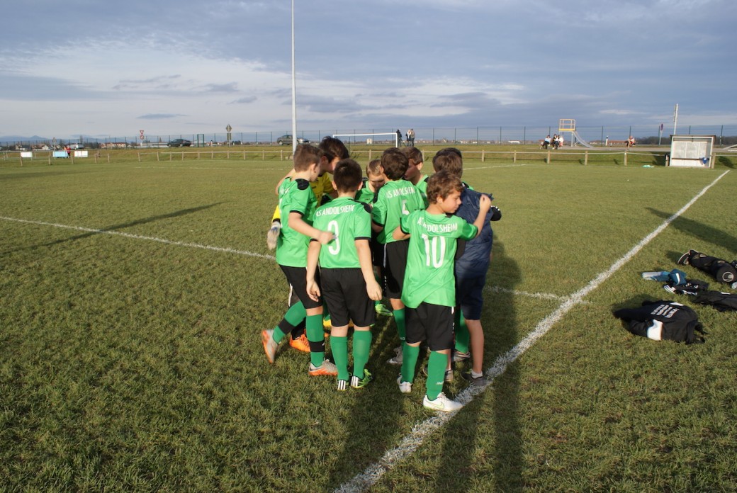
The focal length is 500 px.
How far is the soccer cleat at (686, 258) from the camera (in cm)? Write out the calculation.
Edges: (694, 250), (680, 264)
Physical size ~ 27.4 cm
Size in the image = sqrt((694 - 680)**2 + (264 - 250)**2) = 20 px
Distance = focal length * physical size / size in the image = 500 * 27.4 / 20 = 685.0 cm
